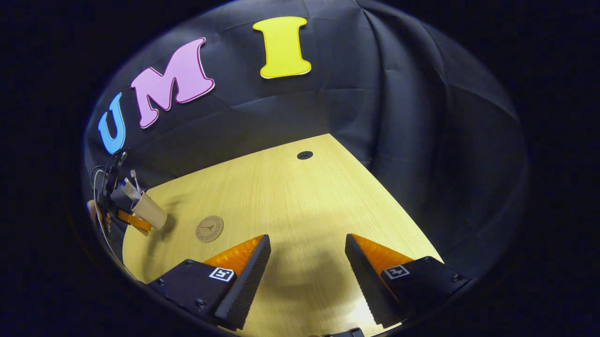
> Quick one: depth of the light wooden desktop located at (290, 196)?
Approximately 34.7 cm.
> I'd like to know which is nearer the camera: the round brown coaster located at (209, 229) or the point at (329, 129).
The round brown coaster located at (209, 229).
> How far from the round brown coaster located at (209, 229) is the light wooden desktop located at (290, 196)?
Approximately 22.3 cm.
